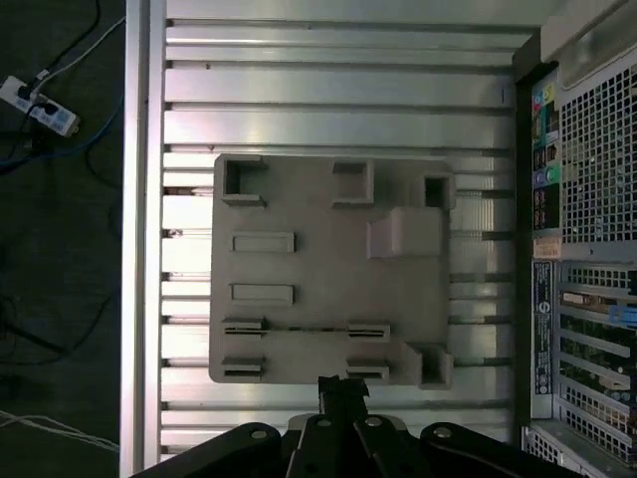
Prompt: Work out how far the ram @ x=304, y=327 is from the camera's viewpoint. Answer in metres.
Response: 0.356 m.

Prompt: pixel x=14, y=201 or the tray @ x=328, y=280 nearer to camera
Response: The tray @ x=328, y=280.

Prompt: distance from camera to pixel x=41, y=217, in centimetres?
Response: 117.8 cm.

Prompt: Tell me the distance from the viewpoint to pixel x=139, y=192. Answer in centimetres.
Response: 36.5 cm.

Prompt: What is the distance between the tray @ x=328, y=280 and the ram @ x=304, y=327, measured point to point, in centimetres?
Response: 4.8 cm.

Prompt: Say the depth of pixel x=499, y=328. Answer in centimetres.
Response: 36.9 cm.

